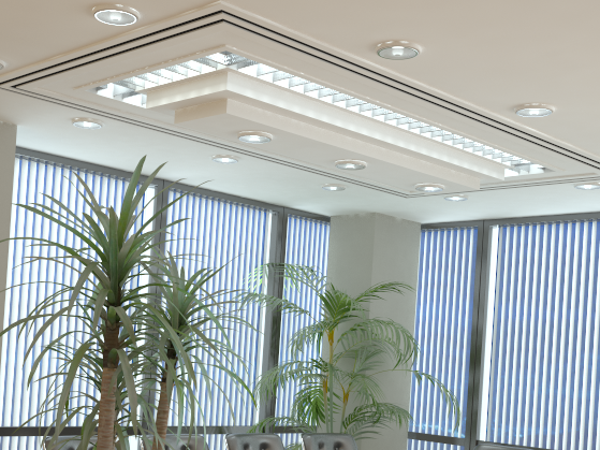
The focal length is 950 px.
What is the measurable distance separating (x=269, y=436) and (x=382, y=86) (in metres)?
3.34

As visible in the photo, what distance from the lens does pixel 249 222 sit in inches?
379

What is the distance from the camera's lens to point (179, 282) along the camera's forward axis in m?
2.91

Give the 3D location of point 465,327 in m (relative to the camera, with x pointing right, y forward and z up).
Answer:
(1.73, 10.14, -1.08)

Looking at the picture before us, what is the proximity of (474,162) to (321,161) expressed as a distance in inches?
48.2

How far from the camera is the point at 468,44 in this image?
4801mm

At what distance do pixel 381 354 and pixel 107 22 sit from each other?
6068 millimetres

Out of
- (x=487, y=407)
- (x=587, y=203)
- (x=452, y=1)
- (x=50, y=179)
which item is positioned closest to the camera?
(x=452, y=1)

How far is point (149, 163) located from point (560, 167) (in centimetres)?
326

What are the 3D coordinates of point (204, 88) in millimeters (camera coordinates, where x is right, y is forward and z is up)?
(-548, 5485, 769)

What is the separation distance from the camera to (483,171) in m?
7.29

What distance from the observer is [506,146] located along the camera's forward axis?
6.84 m

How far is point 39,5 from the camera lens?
14.7ft

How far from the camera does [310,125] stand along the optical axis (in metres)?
6.06

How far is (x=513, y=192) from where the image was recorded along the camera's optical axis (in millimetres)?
8512

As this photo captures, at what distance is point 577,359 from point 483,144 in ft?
11.1

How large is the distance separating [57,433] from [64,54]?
312 centimetres

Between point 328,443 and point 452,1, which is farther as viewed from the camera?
point 328,443

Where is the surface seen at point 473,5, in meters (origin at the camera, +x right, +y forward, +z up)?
(0.74, 4.31, 0.93)

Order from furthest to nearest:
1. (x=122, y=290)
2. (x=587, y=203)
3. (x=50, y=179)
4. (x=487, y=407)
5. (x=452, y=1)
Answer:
1. (x=487, y=407)
2. (x=587, y=203)
3. (x=50, y=179)
4. (x=452, y=1)
5. (x=122, y=290)

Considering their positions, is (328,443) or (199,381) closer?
(328,443)

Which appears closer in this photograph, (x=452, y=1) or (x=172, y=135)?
(x=452, y=1)

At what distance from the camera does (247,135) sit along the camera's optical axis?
594cm
